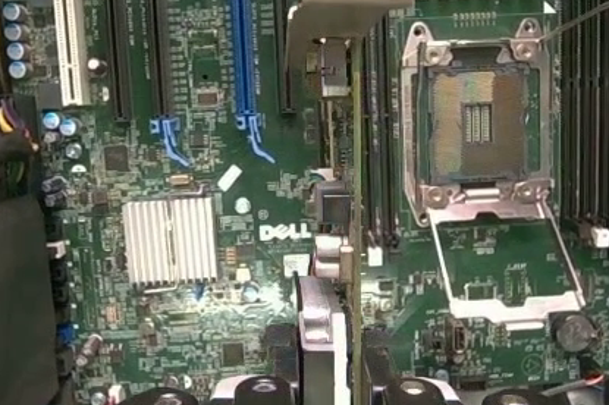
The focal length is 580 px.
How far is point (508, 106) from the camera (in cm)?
29.2
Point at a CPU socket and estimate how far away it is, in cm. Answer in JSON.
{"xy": [476, 94], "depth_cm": 29.1}
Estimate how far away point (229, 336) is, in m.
0.30
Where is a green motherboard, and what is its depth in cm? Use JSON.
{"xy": [185, 335], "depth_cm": 30.1}
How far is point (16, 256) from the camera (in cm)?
24.0
